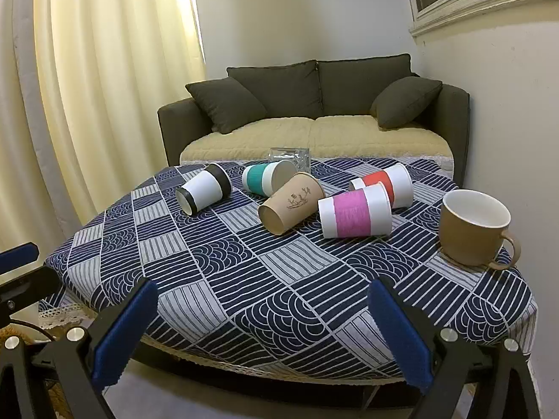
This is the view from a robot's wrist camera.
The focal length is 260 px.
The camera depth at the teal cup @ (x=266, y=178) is 45 cm.
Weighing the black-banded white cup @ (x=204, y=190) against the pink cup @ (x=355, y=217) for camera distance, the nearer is the pink cup.
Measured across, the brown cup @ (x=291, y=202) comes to 6 cm.
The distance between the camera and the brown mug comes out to 21 cm.
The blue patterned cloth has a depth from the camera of 29 cm.
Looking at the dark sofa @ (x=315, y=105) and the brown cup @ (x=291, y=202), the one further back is the dark sofa.
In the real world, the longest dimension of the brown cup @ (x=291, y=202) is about 10 cm.
